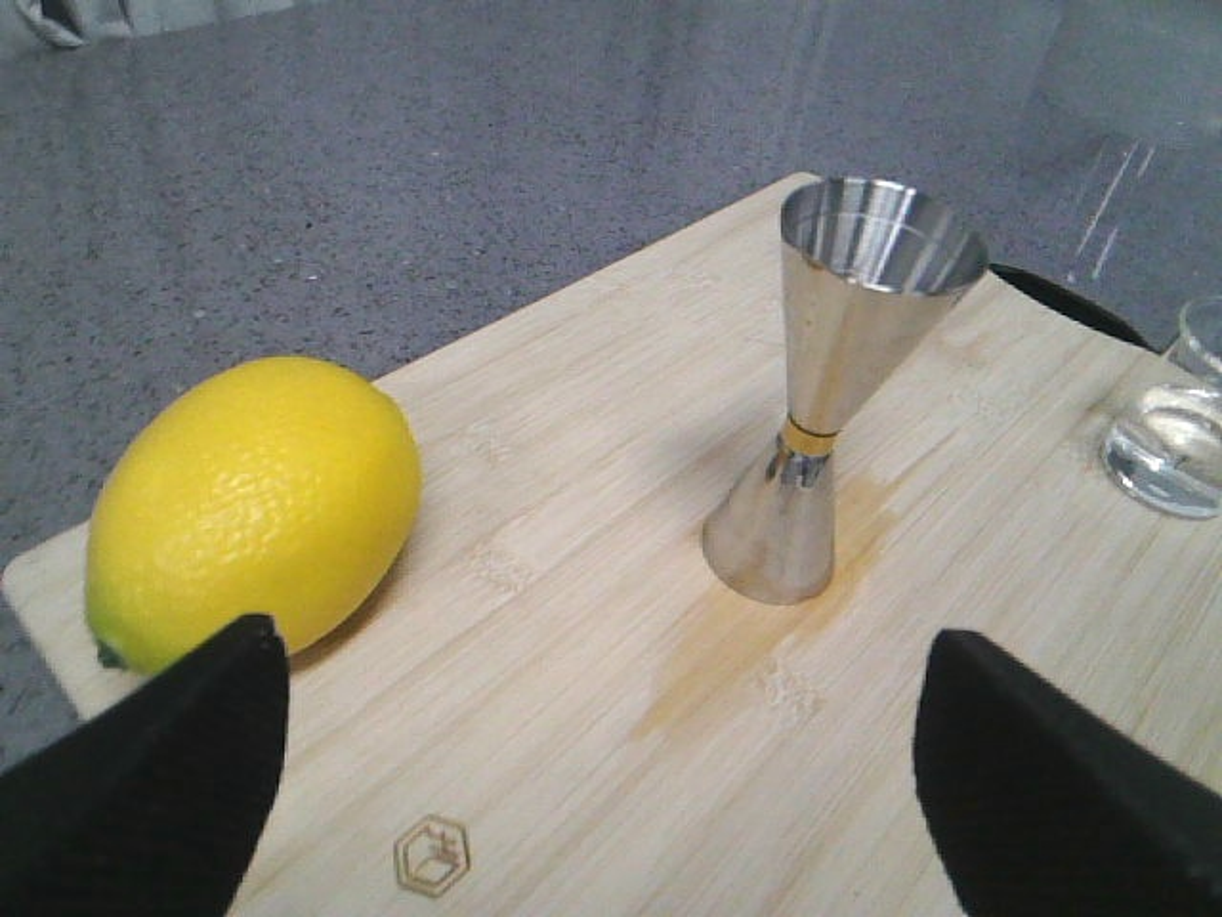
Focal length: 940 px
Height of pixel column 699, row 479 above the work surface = 17 mm
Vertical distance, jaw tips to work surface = 135 mm
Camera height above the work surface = 239 mm
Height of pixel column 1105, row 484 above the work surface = 17 mm
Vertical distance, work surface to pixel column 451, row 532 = 19 mm
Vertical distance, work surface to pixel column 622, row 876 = 19 mm
